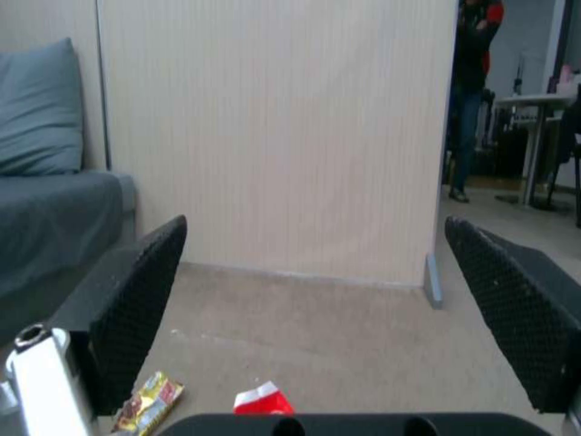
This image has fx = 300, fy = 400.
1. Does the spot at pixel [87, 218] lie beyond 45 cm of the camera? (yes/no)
yes
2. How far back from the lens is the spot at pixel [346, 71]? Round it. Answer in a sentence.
Judging by eye, the spot at pixel [346, 71] is 103 cm from the camera.
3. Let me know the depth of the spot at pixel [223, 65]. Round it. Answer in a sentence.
Judging by eye, the spot at pixel [223, 65] is 109 cm from the camera.
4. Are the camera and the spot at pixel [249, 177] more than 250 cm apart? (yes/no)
no
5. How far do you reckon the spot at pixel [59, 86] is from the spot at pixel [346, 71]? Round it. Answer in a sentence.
The actual distance between the spot at pixel [59, 86] and the spot at pixel [346, 71] is close to 108 cm.
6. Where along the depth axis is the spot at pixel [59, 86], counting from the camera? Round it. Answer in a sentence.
Relative to the camera, the spot at pixel [59, 86] sits at a depth of 111 cm.
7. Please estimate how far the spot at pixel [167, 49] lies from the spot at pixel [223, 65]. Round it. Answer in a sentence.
The distance of the spot at pixel [167, 49] from the spot at pixel [223, 65] is about 22 cm.
